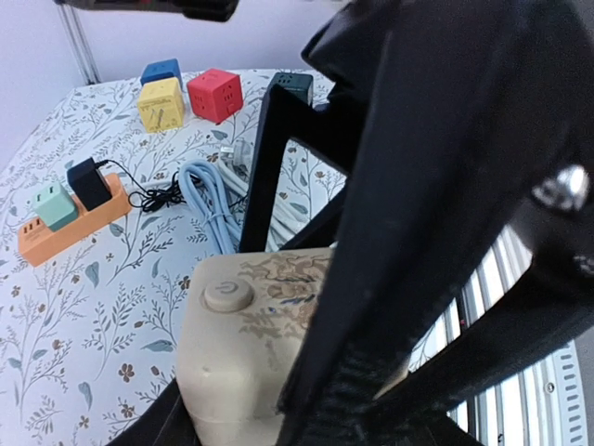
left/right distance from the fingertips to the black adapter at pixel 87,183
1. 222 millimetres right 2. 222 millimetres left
2. 222 millimetres left
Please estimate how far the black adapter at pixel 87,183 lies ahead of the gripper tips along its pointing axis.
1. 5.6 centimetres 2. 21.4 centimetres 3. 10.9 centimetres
2. 21.4 centimetres
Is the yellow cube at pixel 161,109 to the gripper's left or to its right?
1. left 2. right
1. left
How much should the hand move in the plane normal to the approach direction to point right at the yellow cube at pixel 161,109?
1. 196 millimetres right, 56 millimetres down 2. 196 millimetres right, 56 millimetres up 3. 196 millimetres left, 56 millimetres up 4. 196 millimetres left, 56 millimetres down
3. 196 millimetres left, 56 millimetres up
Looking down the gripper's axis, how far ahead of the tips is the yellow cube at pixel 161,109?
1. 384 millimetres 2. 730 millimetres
1. 384 millimetres
